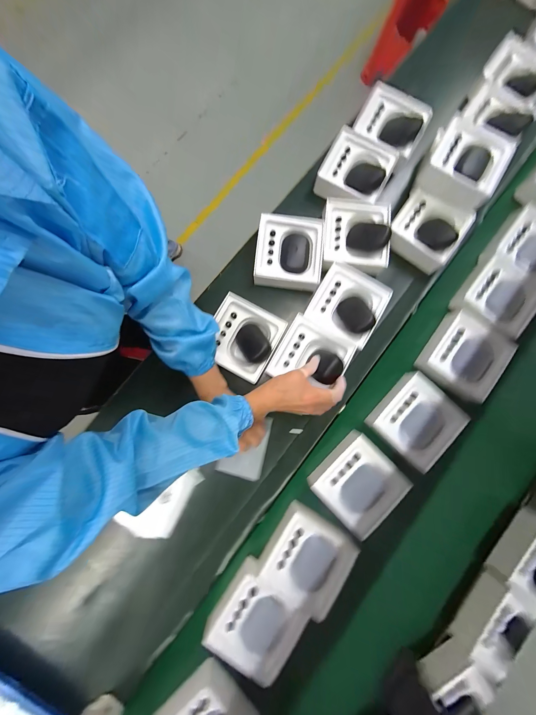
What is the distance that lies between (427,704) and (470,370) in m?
0.529

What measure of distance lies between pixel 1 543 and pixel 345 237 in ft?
2.128

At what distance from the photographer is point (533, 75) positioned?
56.4 centimetres

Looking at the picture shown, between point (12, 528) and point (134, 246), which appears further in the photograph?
point (134, 246)

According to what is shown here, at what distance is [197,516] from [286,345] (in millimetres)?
374

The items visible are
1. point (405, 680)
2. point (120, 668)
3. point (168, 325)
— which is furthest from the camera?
point (120, 668)

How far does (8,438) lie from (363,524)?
20.40 inches

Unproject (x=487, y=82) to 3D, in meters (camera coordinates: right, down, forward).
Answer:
(0.495, -0.621, 0.558)

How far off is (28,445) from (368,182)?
2.274 ft

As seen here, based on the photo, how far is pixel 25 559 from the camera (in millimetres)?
214

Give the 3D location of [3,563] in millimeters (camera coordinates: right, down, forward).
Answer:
(-219, 171, 204)

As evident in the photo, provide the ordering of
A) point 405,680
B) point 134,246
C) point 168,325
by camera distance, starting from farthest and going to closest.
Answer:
point 168,325, point 134,246, point 405,680

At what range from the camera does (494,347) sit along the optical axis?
0.500m

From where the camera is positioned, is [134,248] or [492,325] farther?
[492,325]

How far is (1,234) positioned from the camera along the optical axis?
14.4 centimetres

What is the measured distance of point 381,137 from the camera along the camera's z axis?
1.829 ft

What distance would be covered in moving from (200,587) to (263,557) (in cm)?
13.3

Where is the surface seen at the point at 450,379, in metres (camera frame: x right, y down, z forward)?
(0.368, 0.044, 0.497)

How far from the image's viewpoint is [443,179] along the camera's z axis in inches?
19.49

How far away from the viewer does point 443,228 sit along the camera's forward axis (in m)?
0.509

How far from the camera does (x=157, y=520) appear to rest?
0.477 m

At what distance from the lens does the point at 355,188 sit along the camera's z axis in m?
0.539
